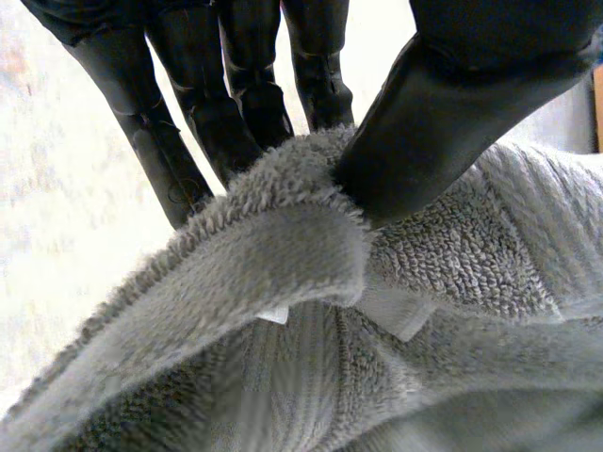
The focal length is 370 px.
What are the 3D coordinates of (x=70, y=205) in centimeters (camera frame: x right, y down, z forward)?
(-33.1, -3.4, 52.4)

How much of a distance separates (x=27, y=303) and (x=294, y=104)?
52.8 centimetres

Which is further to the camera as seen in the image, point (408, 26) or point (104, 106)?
point (408, 26)

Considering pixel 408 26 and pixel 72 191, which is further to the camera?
pixel 408 26

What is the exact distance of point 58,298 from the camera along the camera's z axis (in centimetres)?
52.7

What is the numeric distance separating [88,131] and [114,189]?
0.292 ft

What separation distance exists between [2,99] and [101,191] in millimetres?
161

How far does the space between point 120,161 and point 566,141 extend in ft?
4.230

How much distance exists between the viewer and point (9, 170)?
487 millimetres

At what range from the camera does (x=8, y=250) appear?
1.619ft

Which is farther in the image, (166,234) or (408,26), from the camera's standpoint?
(408,26)

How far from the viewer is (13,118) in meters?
0.484

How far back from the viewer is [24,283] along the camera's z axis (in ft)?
1.657

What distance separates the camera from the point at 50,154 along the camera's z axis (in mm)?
507

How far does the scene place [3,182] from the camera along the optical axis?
485 mm

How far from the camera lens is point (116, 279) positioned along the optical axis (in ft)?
1.843

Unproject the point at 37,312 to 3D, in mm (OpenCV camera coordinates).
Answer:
(-373, 117, 515)
